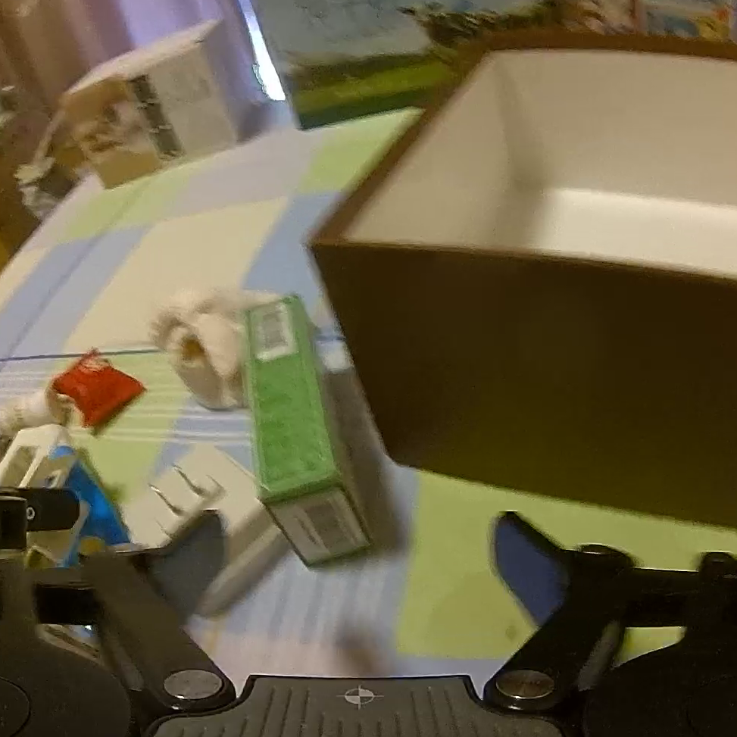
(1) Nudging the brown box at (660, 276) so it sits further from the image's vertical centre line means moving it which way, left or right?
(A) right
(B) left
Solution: A
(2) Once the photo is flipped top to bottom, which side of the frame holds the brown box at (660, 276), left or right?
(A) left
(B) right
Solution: B
